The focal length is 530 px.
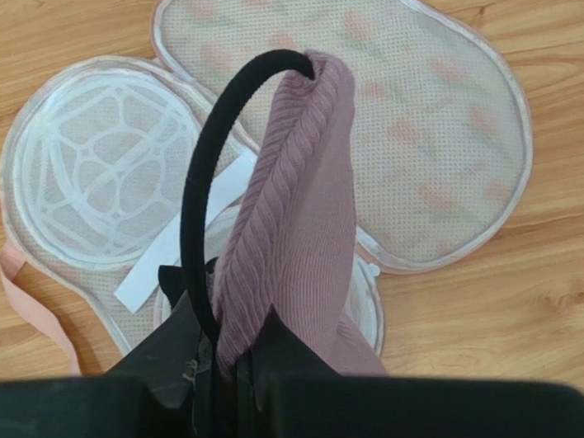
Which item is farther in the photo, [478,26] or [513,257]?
[478,26]

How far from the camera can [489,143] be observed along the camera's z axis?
39.8cm

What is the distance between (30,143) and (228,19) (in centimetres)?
18.4

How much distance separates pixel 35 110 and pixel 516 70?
0.368 meters

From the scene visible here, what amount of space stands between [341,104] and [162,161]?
0.288 meters

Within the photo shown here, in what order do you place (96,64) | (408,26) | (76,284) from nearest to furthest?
(76,284) → (96,64) → (408,26)

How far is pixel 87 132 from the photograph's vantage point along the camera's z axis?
15.68 inches

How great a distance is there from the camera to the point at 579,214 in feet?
1.326

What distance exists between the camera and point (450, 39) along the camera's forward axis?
0.421 meters

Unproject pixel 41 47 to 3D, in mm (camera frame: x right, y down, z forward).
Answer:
(-207, -142, 420)

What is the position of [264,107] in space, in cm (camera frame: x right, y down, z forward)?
(-2.2, -8.4, 40.3)

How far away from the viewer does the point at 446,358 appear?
1.254 ft

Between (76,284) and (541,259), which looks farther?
(541,259)

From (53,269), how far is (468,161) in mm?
308

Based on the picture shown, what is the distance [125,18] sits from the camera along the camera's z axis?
0.427m

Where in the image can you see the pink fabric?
(294,220)

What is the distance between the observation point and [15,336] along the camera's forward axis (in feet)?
1.233

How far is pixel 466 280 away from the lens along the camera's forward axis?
1.289 ft
